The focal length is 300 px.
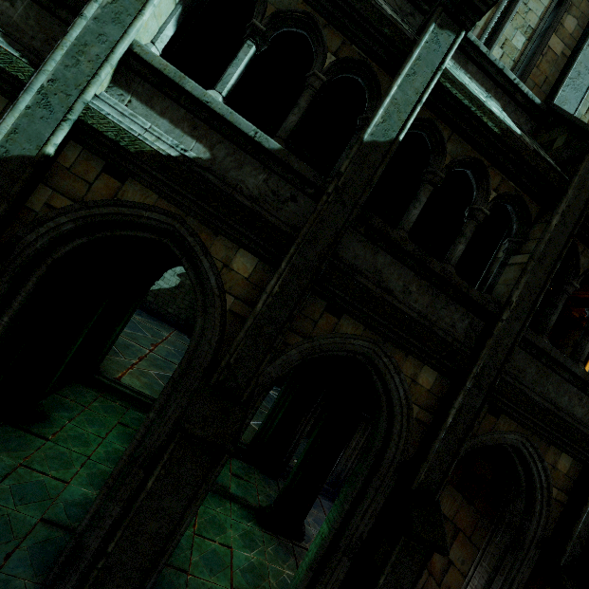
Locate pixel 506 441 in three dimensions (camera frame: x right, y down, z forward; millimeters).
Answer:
(3522, 2446, 5010)

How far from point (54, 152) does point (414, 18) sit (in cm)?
653

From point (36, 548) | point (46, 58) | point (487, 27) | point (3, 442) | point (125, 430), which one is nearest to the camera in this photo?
point (46, 58)

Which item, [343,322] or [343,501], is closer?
[343,322]

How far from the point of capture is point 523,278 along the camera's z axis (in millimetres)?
4543

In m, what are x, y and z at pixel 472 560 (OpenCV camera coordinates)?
(3.68, 5.48, 6.21)

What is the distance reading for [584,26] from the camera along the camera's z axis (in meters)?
6.62

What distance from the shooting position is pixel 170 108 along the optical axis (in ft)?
12.1

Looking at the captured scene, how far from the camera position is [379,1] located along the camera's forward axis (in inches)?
170

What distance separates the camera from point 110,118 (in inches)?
133

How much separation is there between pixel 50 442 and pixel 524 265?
8.88m

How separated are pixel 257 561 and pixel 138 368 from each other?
7.27 metres

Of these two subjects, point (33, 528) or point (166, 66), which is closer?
point (166, 66)

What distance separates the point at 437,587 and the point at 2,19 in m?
11.6

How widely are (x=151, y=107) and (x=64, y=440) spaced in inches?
251

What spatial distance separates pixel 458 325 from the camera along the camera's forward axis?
4645 millimetres

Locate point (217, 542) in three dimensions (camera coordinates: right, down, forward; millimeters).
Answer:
(-1465, 4731, 5791)

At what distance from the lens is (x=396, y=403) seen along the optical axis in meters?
4.56

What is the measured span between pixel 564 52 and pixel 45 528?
12933 mm

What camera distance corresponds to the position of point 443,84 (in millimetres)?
4313

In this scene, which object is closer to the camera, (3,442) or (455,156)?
(455,156)

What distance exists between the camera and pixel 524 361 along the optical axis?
4.93 m

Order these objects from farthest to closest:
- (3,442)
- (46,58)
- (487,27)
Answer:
(487,27)
(3,442)
(46,58)
